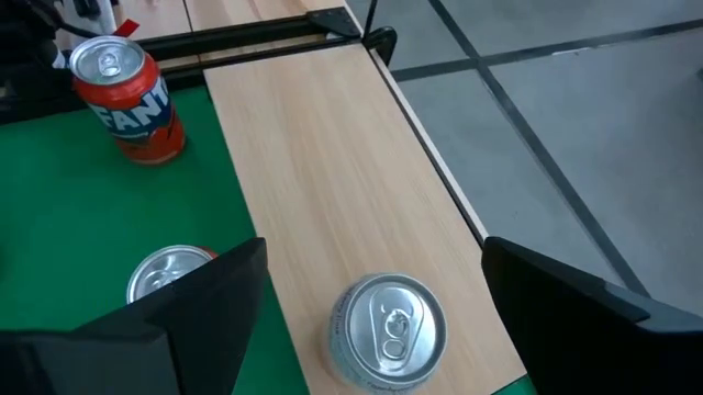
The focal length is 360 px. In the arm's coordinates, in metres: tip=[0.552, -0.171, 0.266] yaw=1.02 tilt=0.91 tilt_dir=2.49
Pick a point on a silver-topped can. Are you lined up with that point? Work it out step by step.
Silver-topped can: pixel (387, 328)
Spot straight below the gripper: (349, 317)
Error right in the image: about 0.019 m
Error up in the image: about -0.005 m
Image right, in the arm's axes = (cos(yaw), sin(yaw)) = (cos(1.02), sin(1.02)) = (0.523, 0.852)
Image up, in the arm's axes = (-sin(yaw), cos(yaw)) = (-0.852, 0.523)
Move = error right * image right + error up * image up = 0.019 * (0.523, 0.852) + (-0.005) * (-0.852, 0.523) = (0.014, 0.014) m
Target = tip + move = (0.552, -0.171) + (0.014, 0.014) = (0.566, -0.157) m
Distance to move = sqrt(0.014^2 + 0.014^2) = 0.01980 m
Lined up (within 0.02 m)? 0.01980 < 0.02, so yes
